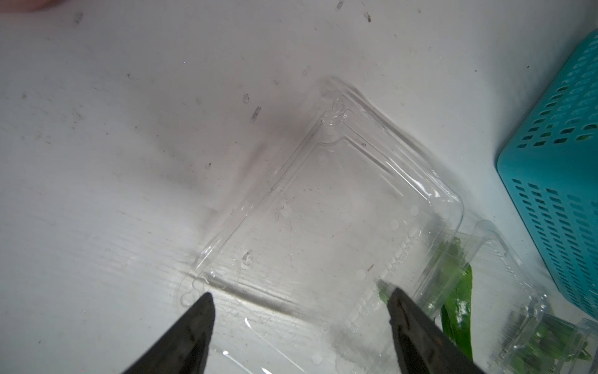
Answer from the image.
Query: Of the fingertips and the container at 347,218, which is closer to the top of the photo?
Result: the container at 347,218
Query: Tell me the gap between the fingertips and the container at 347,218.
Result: ~92 mm
